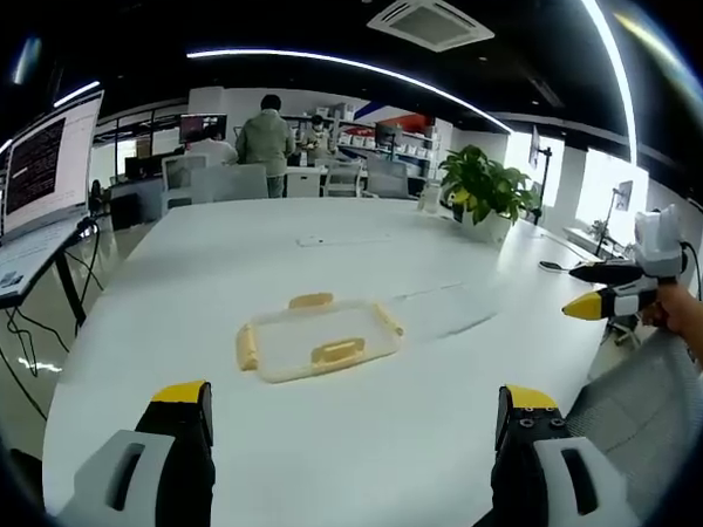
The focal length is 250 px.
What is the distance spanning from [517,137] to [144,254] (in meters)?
7.295

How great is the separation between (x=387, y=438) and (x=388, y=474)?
0.124ft

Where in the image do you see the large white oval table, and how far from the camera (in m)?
(338,252), 0.564 m

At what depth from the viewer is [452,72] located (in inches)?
142.23

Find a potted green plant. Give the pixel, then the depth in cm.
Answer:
[490, 193], 72.3 cm

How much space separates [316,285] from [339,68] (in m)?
5.544

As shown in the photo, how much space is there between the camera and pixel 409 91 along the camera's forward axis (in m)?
5.025

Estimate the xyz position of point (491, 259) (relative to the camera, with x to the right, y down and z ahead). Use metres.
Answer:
(0.413, -0.015, 0.650)

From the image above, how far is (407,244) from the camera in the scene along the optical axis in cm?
66.9

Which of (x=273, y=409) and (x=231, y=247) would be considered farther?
(x=231, y=247)

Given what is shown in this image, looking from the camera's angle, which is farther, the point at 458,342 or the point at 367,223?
the point at 367,223

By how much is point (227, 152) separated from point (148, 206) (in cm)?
208.7

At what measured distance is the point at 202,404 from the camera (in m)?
0.075

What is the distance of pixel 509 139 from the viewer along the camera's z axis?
199.32 inches

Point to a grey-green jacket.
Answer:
(265, 136)

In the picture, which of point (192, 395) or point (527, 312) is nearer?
point (192, 395)

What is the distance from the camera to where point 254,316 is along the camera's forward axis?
12.71 inches

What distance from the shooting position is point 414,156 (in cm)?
587.9

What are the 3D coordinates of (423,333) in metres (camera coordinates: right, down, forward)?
(0.101, 0.097, 0.328)

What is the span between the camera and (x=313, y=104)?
186.09 inches
